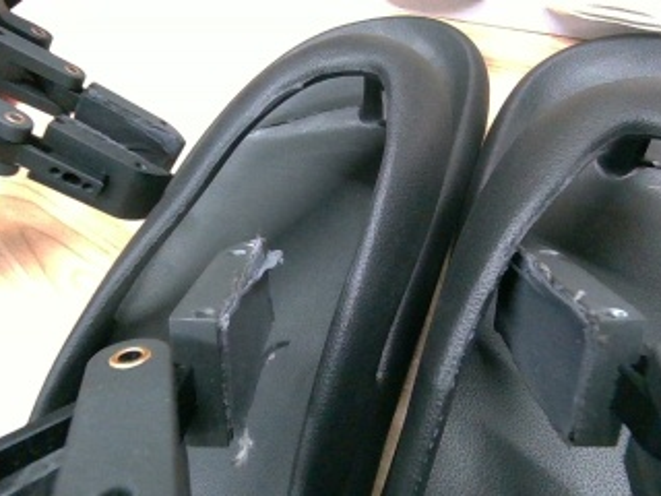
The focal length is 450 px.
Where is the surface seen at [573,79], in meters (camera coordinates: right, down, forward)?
(0.094, -0.065, 0.169)

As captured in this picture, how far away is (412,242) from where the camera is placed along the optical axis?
110 millimetres

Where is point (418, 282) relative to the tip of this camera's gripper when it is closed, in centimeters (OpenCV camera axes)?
(0.8, 0.2, -0.2)

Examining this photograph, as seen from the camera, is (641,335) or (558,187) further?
(558,187)

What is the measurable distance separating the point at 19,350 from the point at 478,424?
18.0 centimetres

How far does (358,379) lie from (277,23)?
0.759 feet

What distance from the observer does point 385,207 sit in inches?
4.41

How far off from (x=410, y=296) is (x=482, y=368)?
0.035 metres

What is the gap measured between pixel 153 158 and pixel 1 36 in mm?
63

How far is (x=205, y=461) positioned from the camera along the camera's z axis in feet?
0.406

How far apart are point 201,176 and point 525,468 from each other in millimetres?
140

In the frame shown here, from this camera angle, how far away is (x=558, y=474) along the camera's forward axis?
0.095 m

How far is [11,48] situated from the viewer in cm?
16.3

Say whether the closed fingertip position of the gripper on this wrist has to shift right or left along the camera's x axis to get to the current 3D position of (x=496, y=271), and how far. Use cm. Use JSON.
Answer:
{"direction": "right", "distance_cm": 1.9}

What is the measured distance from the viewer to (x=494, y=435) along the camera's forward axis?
0.114 meters

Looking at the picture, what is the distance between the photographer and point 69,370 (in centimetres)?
15.6

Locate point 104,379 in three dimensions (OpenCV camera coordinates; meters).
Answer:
(-0.033, 0.019, 0.066)

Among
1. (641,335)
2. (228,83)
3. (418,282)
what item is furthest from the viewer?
(228,83)

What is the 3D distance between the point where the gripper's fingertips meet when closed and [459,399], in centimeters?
4.7

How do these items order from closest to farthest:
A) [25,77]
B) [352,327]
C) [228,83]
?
1. [352,327]
2. [25,77]
3. [228,83]

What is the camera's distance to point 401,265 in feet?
0.346

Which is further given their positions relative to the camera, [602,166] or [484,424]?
[602,166]

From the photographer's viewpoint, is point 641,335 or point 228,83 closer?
point 641,335

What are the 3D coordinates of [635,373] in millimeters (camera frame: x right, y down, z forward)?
(46, 19, 66)

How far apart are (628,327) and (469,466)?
0.071 m

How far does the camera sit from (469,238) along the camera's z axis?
94mm

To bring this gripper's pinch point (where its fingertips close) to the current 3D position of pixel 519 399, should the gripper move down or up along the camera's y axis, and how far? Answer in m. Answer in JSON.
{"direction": "down", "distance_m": 0.032}
